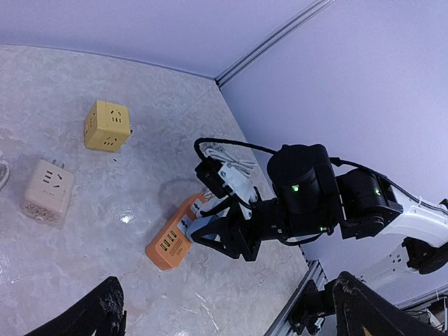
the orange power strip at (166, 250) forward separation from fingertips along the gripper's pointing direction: 0.202 meters.
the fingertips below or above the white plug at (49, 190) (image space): Below.
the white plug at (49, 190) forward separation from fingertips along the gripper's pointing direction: 0.139 meters.
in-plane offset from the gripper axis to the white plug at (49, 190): 0.203 meters to the left and 0.040 meters down.
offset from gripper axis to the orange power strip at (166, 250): 0.088 meters to the left and 0.180 meters down.
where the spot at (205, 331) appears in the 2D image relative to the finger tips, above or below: Below.
